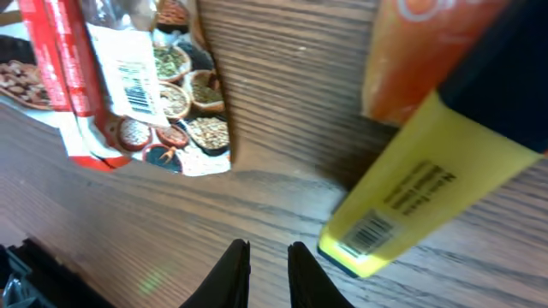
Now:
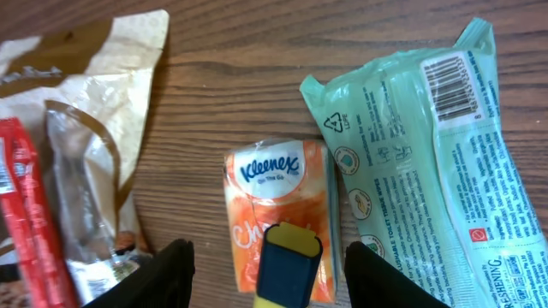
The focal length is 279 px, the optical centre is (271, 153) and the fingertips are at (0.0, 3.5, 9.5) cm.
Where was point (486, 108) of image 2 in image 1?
out of view
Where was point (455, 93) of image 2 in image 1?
out of view
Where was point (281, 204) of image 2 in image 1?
out of view
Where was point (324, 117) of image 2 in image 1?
out of view
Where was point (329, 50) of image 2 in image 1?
out of view
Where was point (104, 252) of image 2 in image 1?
[143, 21]
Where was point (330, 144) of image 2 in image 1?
out of view
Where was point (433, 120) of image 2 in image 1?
out of view
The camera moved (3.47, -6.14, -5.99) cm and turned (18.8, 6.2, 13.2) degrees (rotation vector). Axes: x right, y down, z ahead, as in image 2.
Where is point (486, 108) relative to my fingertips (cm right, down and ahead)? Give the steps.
Same point in image 1: out of view, so can't triangulate
Estimated depth ≈ 10.4 cm
Right of the camera ≈ 8.2 cm
Down from the camera ≈ -1.7 cm
Offset = (right, down, depth) − fingertips = (8.2, -1.7, 10.4) − (0.0, 3.5, 9.5) = (8.2, -5.2, 0.9) cm
Between the fingers? no
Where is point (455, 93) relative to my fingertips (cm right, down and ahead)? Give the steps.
Same point in image 1: out of view, so can't triangulate
Estimated depth ≈ 10.9 cm
Right of the camera = (x − centre x) × depth ÷ focal length = (455 − 271) × 10.9 ÷ 279 = 7.2 cm
Down from the camera = (y − centre y) × depth ÷ focal length = (93 − 153) × 10.9 ÷ 279 = -2.3 cm
Offset = (right, down, depth) − fingertips = (7.2, -2.3, 10.9) − (0.0, 3.5, 9.5) = (7.2, -5.8, 1.4) cm
Between the fingers? no
